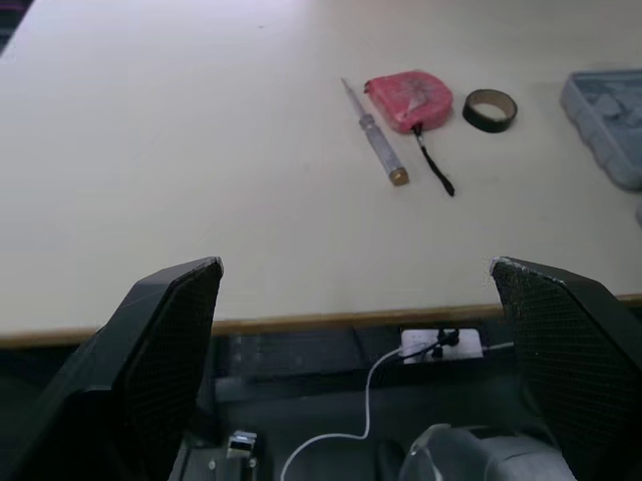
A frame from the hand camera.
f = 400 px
**Question:** For this image, is the camera closer to the spot at pixel <252, 248> or not, when compared with the tape measure near <409, 100>? Answer yes or no.
**Answer:** yes

**Question:** Estimate how far from the lens the spot at pixel <617, 162> is. A rough figure will do.
**Answer:** 28 centimetres or so.

**Question:** what is distance of the spot at pixel <609, 190> to the camera
A rough figure will do.
**Answer:** It's about 28 centimetres away.

**Question:** Tell me how far into the scene the spot at pixel <513, 467> sits, measured from the camera. A rough figure will do.
**Answer:** About 32 centimetres.

**Question:** Please tell me the depth of the spot at pixel <337, 269> as seen from the camera. A rough figure will do.
**Answer:** The depth is 25 centimetres.

**Question:** How much distance separates the camera from the spot at pixel <605, 115>? A rough figure will do.
**Answer:** The camera is 31 centimetres from the spot at pixel <605, 115>.

**Question:** need distance the spot at pixel <337, 269> to the tape measure near <409, 100>
A rough figure will do.
**Answer:** About 15 centimetres apart.

